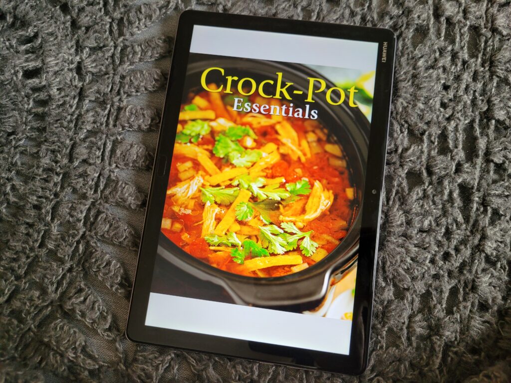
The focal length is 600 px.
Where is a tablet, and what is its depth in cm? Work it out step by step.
Pixel: (267, 192)
Edges: (246, 358), (290, 21)
Size in the image = √((290 − 246)² + (358 − 21)²) = 340 px
Actual size ≈ 24.6 cm
Distance from the camera = focal length × actual size ÷ size in the image = 600 × 24.6 ÷ 340 = 43.4 cm
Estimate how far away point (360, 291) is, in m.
0.419
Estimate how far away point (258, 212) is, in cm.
43.1
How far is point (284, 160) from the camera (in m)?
0.439
